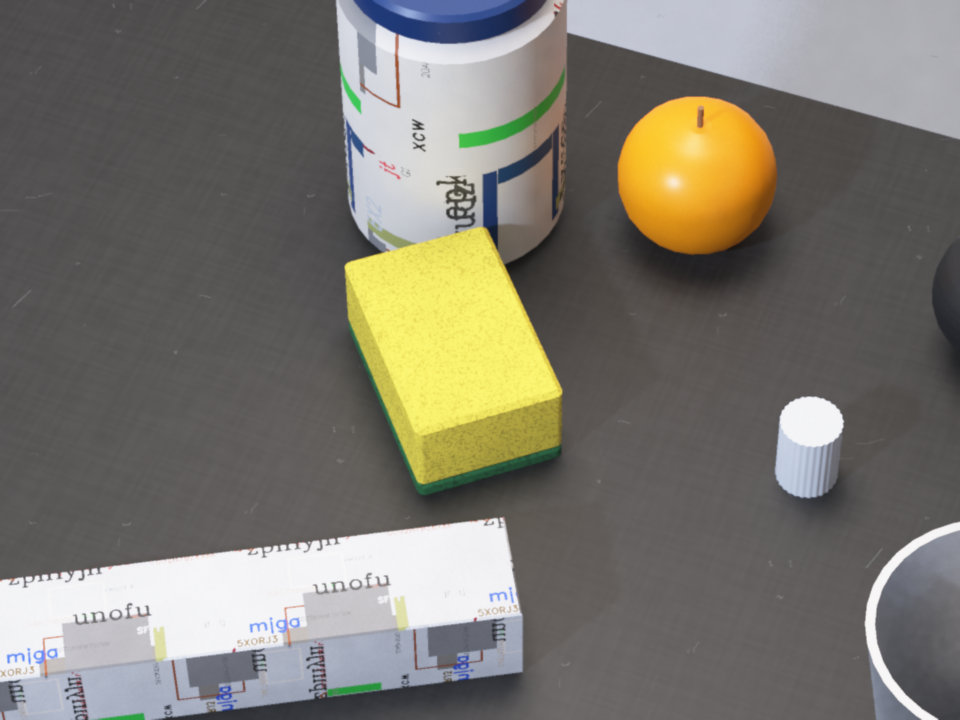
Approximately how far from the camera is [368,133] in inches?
51.72

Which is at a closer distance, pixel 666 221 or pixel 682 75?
pixel 666 221

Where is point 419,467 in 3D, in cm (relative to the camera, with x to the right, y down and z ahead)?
(-2.2, 4.0, 128.1)

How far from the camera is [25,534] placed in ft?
4.22

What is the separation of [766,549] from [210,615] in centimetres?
21.1

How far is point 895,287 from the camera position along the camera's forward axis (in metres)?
1.36

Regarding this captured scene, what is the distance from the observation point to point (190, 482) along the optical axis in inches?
51.18

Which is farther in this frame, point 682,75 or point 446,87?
point 682,75

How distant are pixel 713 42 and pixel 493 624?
48.00 inches

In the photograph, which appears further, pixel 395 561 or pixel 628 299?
pixel 628 299

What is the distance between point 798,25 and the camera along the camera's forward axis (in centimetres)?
239.5

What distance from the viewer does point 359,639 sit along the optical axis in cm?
121.3

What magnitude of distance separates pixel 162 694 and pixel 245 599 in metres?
0.04

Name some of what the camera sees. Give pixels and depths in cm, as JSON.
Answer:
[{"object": "sponge", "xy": [454, 360], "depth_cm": 128.4}]

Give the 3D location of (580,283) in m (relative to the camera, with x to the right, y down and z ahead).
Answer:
(0.040, -0.030, 1.359)

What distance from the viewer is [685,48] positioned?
7.817 feet

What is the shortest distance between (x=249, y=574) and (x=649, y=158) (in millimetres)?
238

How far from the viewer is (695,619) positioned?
1258 millimetres
